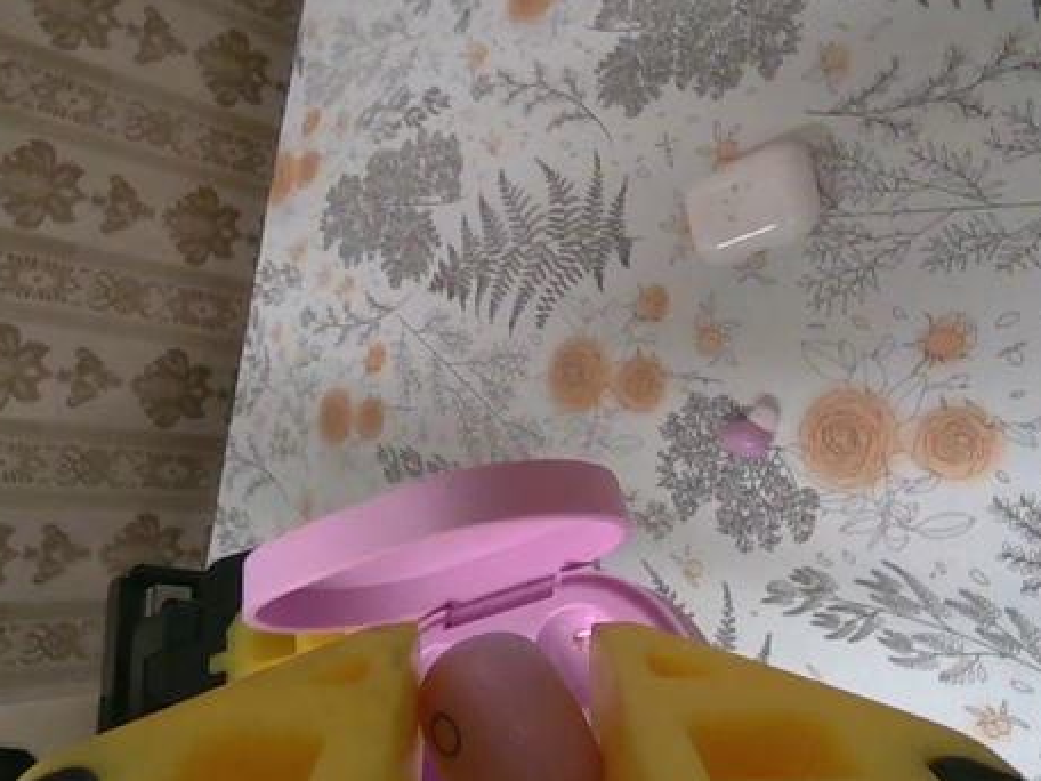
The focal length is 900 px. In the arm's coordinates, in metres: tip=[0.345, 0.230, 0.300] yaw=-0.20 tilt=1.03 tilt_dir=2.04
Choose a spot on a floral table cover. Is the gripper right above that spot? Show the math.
Floral table cover: pixel (948, 51)
Spot straight below the gripper: (508, 663)
Gap right in the image ≈ -0.021 m (as if seen from straight overhead; perspective puts the point's pixel right of the landing spot)
Gap up in the image ≈ 0.213 m
Image right, in the arm's axes = (cos(yaw), sin(yaw)) = (cos(-0.20), sin(-0.20)) = (0.980, -0.199)
Image up, in the arm's axes = (-sin(yaw), cos(yaw)) = (0.199, 0.980)
Move = gap right × image right + gap up × image up = -0.021 × (0.980, -0.199) + 0.213 × (0.199, 0.980) = (0.022, 0.213) m
Goal = tip + move = (0.345, 0.230) + (0.022, 0.213) = (0.367, 0.443) m
Length of the move = √(0.022² + 0.213²) = 0.214 m
Lined up (within 0.02 m)? 0.214 ≥ 0.02, so no
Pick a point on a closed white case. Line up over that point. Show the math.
Closed white case: pixel (752, 199)
Spot straight below the gripper: (508, 663)
Gap right in the image ≈ -0.103 m (as if seen from straight overhead; perspective puts the point's pixel right of the landing spot)
Gap up in the image ≈ 0.170 m
Image right, in the arm's axes = (cos(yaw), sin(yaw)) = (cos(-0.20), sin(-0.20)) = (0.980, -0.199)
Image up, in the arm's axes = (-sin(yaw), cos(yaw)) = (0.199, 0.980)
Move = gap right × image right + gap up × image up = -0.103 × (0.980, -0.199) + 0.170 × (0.199, 0.980) = (-0.067, 0.187) m
Goal = tip + move = (0.345, 0.230) + (-0.067, 0.187) = (0.278, 0.417) m
Length of the move = √((-0.067)² + 0.187²) = 0.199 m
Lined up before moving (within 0.02 m)? 0.199 ≥ 0.02, so no
